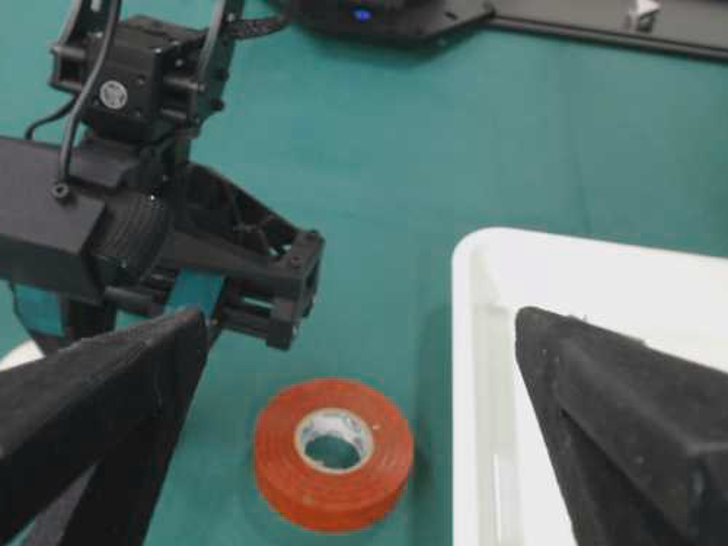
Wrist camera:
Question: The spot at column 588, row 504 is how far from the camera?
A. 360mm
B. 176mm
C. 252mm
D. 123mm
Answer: D.

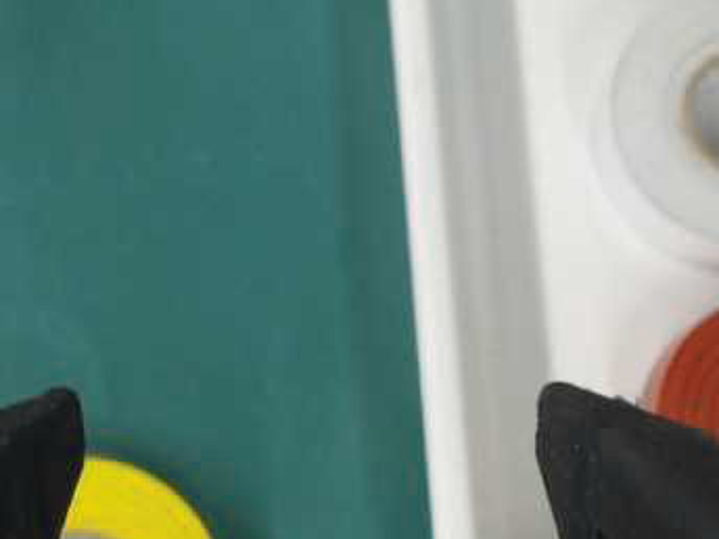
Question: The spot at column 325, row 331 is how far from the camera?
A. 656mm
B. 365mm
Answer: B.

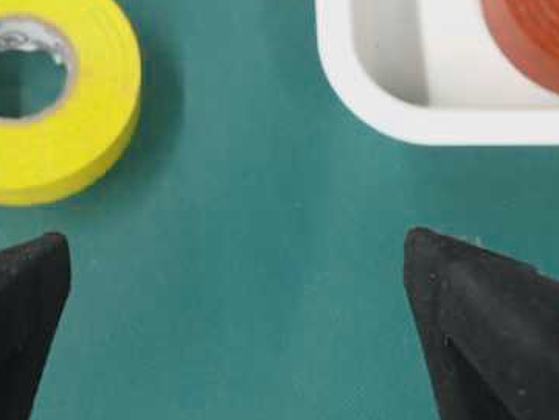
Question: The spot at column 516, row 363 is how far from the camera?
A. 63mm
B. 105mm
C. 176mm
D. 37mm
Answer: B.

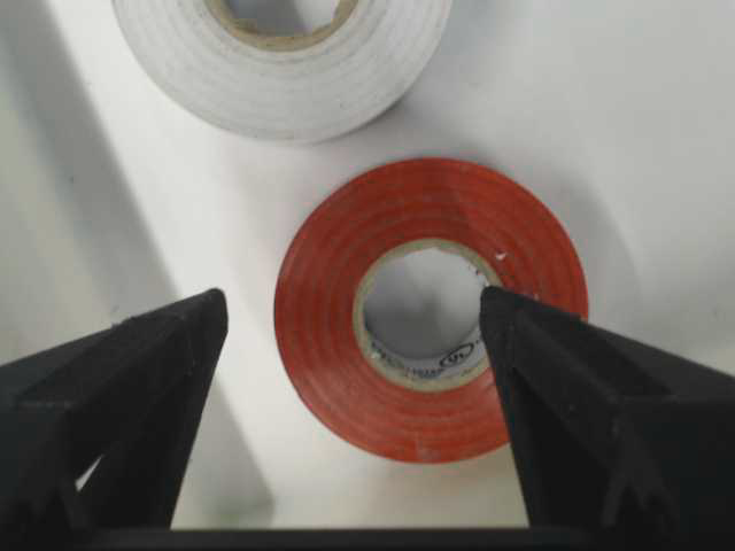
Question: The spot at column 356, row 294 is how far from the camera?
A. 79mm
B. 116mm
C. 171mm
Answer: C.

